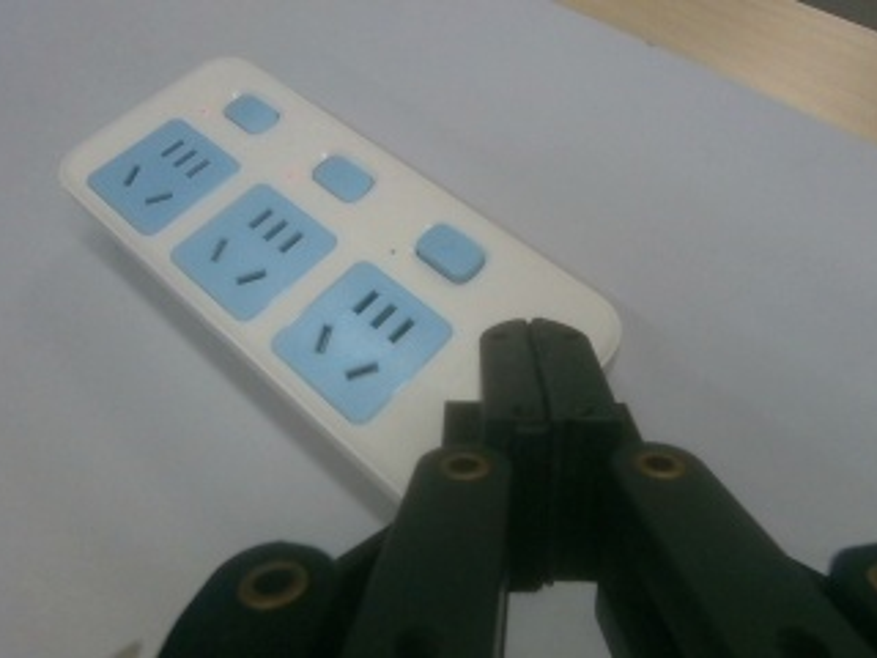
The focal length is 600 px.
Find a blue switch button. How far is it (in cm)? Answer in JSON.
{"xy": [450, 253], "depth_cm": 15.7}
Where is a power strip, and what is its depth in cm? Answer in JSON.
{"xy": [349, 275], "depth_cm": 15.6}
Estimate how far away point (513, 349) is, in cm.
10.9
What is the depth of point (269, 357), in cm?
14.6
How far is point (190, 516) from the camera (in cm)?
15.7
